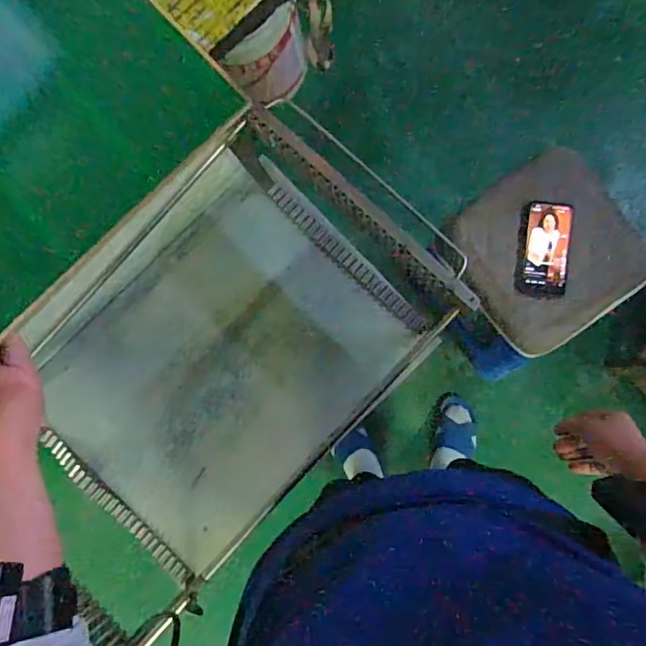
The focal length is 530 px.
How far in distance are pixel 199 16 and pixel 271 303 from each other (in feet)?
1.535

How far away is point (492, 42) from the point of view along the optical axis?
36.29 inches

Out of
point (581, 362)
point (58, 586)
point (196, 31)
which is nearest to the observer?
point (58, 586)

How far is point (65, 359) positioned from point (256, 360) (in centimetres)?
32.7

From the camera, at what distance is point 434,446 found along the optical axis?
4.489ft

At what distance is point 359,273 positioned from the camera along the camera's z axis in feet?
2.957

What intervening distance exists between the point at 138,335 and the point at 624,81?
917 mm

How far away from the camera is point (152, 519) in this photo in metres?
0.913

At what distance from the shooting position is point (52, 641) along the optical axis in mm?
354

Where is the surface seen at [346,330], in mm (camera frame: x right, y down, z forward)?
(41, 14, 913)

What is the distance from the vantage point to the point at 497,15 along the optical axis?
904 mm

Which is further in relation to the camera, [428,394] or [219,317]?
[428,394]

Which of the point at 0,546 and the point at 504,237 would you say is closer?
the point at 0,546

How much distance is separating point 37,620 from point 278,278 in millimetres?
656

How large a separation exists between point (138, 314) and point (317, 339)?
1.043 feet

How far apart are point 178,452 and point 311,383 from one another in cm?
25.6

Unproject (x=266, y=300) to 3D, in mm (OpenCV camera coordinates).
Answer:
(-97, -38, 947)

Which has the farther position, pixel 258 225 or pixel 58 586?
pixel 258 225

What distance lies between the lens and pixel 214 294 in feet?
3.139

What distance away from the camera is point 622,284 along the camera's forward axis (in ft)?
3.007

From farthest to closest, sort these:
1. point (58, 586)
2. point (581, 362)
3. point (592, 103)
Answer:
point (581, 362)
point (592, 103)
point (58, 586)

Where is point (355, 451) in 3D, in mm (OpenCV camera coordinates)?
(84, 333, 1366)

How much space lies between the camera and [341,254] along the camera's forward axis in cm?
91.1
